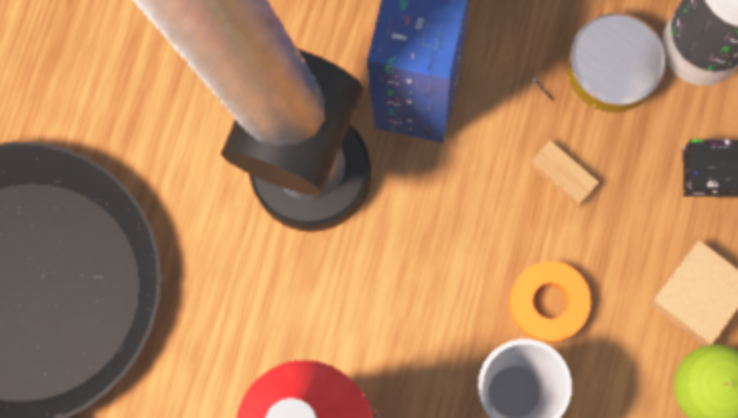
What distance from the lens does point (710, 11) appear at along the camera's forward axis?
2.991 ft

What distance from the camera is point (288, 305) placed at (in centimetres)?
102.5

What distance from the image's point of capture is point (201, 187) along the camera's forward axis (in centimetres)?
104.9

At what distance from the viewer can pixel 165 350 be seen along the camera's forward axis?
1021mm

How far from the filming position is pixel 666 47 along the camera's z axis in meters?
1.045
